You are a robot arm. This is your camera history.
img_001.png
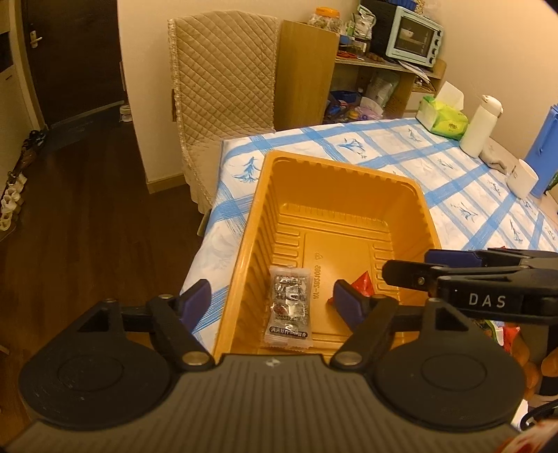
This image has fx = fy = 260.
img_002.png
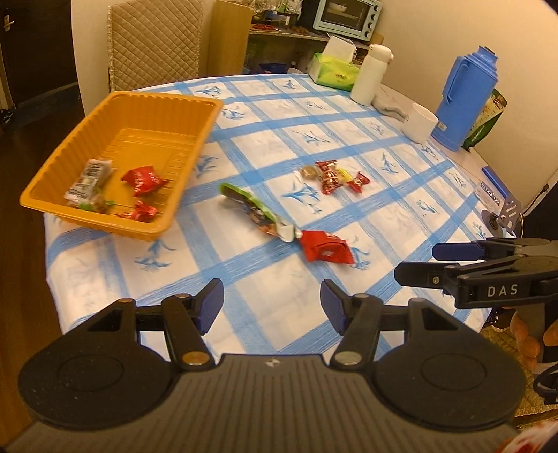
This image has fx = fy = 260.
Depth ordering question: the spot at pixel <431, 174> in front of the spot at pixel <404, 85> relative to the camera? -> Yep
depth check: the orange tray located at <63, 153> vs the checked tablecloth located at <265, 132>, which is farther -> The checked tablecloth
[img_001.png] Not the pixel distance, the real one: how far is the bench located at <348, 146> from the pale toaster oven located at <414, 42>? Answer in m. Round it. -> 1.17 meters
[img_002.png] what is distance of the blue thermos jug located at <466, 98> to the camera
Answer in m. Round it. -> 0.53 meters
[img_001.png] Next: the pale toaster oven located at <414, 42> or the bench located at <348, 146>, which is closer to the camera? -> The bench
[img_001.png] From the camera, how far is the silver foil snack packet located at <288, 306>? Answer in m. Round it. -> 0.24 meters
